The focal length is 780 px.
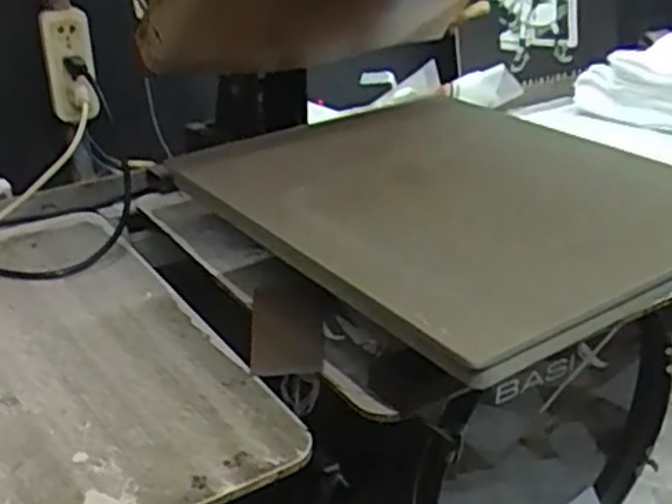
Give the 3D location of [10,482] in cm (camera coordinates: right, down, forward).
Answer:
(-24.1, 17.0, 56.9)

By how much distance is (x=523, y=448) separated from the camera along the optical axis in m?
1.743

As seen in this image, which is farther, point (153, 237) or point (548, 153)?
point (153, 237)

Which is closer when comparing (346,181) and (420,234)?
(420,234)

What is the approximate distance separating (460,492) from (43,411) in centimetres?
118.9

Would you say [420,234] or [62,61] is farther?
[62,61]

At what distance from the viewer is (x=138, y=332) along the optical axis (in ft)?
2.441

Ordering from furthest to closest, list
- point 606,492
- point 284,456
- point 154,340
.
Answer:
point 606,492 > point 154,340 > point 284,456

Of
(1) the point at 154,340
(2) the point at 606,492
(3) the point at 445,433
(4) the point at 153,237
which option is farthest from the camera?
(2) the point at 606,492

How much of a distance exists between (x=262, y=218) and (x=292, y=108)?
32.8 centimetres

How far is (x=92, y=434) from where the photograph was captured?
0.616m

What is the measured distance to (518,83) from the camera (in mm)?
1333

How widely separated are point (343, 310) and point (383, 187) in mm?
119

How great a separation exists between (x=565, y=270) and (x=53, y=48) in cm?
72.0

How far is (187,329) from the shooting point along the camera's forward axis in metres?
0.750

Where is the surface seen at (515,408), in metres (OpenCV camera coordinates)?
(0.398, 0.347, 1.750)

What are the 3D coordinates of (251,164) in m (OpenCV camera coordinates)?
(-0.083, -0.086, 0.768)

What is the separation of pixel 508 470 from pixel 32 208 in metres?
1.148

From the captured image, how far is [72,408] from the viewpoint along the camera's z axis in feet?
2.116

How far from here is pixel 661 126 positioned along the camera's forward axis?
122.5 centimetres

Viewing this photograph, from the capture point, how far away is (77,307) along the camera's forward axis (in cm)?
79.0

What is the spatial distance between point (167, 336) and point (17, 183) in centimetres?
41.8

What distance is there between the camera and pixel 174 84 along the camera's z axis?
1.047 m
